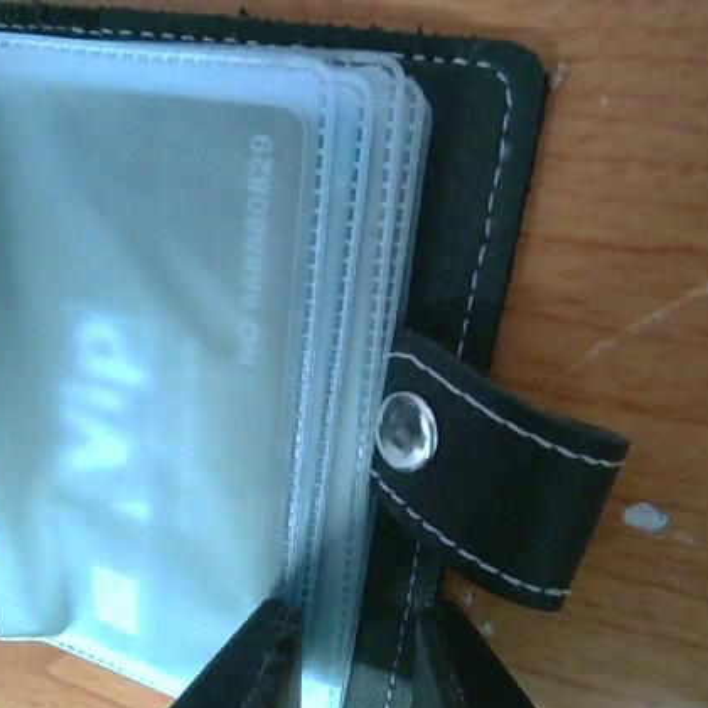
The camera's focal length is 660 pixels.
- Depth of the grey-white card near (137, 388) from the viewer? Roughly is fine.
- Its depth is about 0.09 meters.
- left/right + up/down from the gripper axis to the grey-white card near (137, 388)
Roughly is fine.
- 0.03 meters to the left and 0.03 meters up, then it's aligned.
